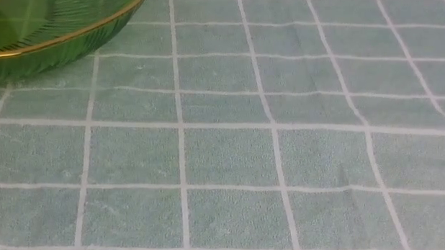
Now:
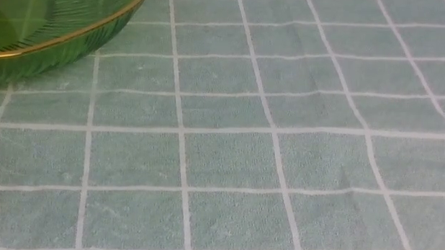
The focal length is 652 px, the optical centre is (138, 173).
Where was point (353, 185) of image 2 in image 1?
[351, 183]
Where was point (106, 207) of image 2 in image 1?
[106, 205]
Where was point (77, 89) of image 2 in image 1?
[76, 87]
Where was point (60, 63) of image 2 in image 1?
[59, 62]
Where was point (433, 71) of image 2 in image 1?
[432, 72]
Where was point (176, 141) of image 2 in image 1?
[175, 137]
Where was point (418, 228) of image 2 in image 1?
[417, 226]
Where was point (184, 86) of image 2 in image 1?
[184, 84]
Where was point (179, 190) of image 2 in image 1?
[178, 188]
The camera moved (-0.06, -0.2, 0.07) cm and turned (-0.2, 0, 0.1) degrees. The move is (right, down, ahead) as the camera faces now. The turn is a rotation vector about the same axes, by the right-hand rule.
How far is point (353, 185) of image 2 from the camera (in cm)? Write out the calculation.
In image 1: (351, 183)
Lens distortion: small
Corrected for the turn = (351, 183) rotated by (0.2, 0, -0.1) degrees = (351, 180)
Parallax in y = 180 - 185 = -5 px, too small to triangulate
Depth: about 31.8 cm
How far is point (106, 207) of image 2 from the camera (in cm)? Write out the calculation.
In image 1: (106, 205)
Lens distortion: small
Corrected for the turn = (106, 205) rotated by (0.2, 0, -0.1) degrees = (106, 203)
Parallax in y = 203 - 207 = -4 px, too small to triangulate
Depth: about 30.4 cm
